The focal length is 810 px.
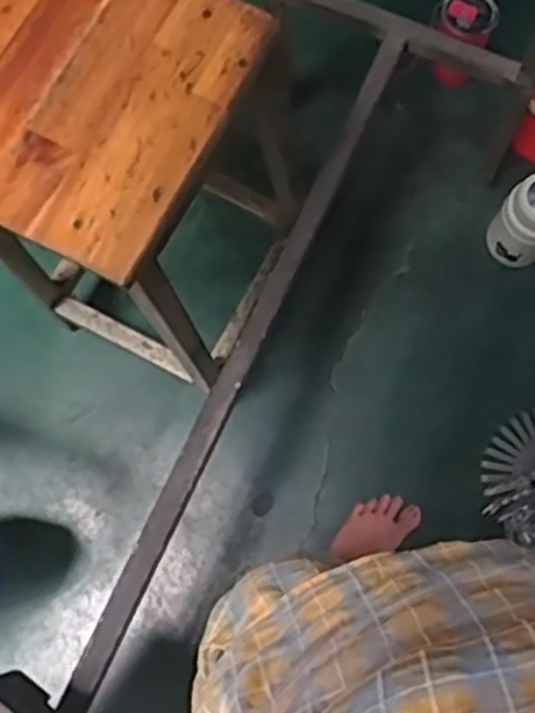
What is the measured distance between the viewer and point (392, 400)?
50.27 inches

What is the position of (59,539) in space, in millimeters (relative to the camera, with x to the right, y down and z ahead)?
(-311, 277, 1294)

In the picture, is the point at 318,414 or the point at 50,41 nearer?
the point at 50,41

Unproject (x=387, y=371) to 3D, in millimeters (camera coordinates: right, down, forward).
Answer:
(196, 24, 1289)

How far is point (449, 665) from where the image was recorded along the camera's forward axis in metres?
0.290

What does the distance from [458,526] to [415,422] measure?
0.171 m

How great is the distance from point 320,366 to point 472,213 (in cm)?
37.0

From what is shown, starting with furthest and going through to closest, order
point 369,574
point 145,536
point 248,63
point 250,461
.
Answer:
point 250,461, point 145,536, point 248,63, point 369,574

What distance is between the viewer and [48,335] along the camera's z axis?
134.6 cm

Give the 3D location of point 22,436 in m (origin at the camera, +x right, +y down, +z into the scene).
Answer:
(-0.383, 0.125, 1.344)

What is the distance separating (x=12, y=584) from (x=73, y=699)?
1.302 ft

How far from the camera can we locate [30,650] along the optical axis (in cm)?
124.4

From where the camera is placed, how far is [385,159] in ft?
4.315

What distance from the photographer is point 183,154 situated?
73.7 cm

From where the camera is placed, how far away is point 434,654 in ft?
0.996

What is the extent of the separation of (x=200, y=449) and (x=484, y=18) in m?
0.811

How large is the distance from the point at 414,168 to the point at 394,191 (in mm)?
51

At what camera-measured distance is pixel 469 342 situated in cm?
134.0

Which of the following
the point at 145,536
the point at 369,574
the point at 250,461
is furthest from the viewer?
the point at 250,461

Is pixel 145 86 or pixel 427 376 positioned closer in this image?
pixel 145 86

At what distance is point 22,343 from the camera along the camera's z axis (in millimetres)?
1353

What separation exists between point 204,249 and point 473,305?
46.4 cm

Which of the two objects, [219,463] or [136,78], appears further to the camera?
[219,463]
